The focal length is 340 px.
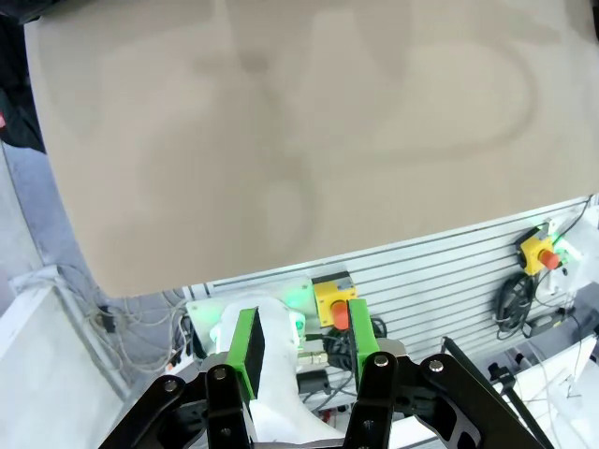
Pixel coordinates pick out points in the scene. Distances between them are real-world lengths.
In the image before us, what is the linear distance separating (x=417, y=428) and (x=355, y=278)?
0.521m

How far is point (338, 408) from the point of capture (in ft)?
2.669

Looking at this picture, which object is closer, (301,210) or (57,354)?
(301,210)

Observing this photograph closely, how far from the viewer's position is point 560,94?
0.405m

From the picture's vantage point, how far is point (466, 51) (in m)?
0.367

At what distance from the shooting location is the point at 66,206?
1.229 ft

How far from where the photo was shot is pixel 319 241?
1.467 ft

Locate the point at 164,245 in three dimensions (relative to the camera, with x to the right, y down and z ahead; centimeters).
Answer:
(-17.9, 2.0, 41.8)

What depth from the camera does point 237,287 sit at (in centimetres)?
61.9

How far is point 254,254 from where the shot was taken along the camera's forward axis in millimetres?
442

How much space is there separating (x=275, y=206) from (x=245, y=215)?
0.039 m

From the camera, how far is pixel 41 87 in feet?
1.001

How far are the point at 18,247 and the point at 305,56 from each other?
1.713m

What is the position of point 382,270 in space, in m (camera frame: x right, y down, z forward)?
(0.157, 0.079, 0.652)

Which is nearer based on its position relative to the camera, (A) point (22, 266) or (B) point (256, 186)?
(B) point (256, 186)

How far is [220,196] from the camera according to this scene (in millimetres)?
404

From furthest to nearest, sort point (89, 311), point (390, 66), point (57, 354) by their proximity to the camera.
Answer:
point (89, 311), point (57, 354), point (390, 66)

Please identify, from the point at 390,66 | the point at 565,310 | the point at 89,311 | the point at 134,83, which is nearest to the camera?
the point at 134,83

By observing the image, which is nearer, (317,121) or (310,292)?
(317,121)

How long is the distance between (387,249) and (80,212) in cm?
52.0

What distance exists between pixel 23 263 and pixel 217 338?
1440 mm

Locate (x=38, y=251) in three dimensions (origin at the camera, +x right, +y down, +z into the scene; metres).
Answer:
(-1.280, 0.102, 1.304)

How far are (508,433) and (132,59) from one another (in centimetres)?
43.1
